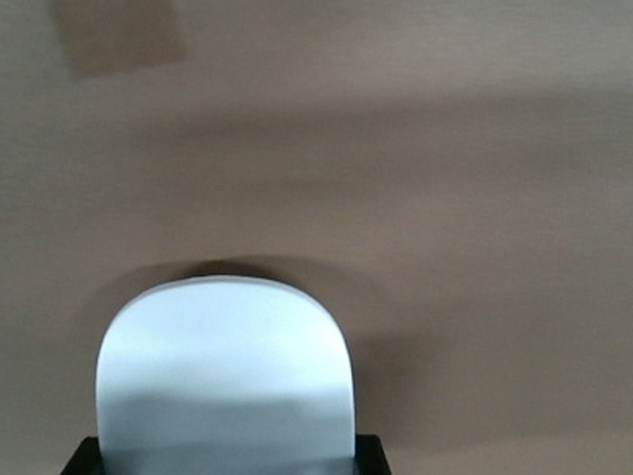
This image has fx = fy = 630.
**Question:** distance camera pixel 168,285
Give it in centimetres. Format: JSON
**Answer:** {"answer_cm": 13.8}

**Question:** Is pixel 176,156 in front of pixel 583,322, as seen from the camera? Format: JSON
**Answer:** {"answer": true}

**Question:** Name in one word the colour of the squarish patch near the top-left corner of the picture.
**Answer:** Brown

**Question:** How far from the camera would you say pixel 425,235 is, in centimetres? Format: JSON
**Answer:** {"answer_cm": 14.5}

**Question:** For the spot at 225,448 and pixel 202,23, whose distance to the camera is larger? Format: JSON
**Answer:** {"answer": "spot at 225,448"}

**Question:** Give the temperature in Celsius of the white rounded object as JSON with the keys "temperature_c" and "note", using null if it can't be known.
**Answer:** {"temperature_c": null, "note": "The temperature can't be told from a photo."}

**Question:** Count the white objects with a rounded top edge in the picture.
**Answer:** Just one

